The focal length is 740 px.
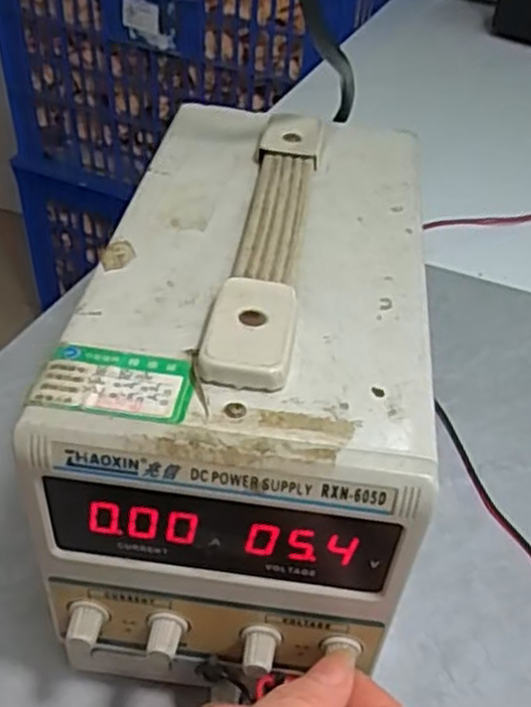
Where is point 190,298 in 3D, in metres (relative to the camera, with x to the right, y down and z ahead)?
(-0.027, -0.018, 0.274)

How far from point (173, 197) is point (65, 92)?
1.05 m

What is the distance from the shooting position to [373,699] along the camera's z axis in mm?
246

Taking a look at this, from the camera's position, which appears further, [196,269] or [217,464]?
[196,269]

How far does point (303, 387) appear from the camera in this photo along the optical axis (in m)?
0.24

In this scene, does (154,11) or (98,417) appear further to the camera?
(154,11)

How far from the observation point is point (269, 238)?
29.5 centimetres

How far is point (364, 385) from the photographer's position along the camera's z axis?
0.24m

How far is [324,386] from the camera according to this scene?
24.1 cm

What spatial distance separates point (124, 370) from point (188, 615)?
3.70 inches

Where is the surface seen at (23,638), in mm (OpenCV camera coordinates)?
(-109, 128, 320)

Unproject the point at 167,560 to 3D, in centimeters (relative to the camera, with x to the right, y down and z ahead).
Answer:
(-3.3, 7.0, 24.4)

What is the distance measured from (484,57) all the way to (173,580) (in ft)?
3.11

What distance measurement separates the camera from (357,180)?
35.9cm

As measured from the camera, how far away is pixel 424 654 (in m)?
0.33

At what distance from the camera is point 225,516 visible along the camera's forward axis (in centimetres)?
22.8

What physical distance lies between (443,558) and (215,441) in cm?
21.3

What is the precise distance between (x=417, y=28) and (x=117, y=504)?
3.404ft

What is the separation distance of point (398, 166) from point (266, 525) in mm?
209

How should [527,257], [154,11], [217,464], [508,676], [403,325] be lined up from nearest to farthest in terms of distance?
[217,464] → [403,325] → [508,676] → [527,257] → [154,11]

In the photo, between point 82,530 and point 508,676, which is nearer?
point 82,530

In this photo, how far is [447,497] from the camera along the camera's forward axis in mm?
411

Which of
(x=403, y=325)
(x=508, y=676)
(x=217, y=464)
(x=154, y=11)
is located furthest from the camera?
(x=154, y=11)
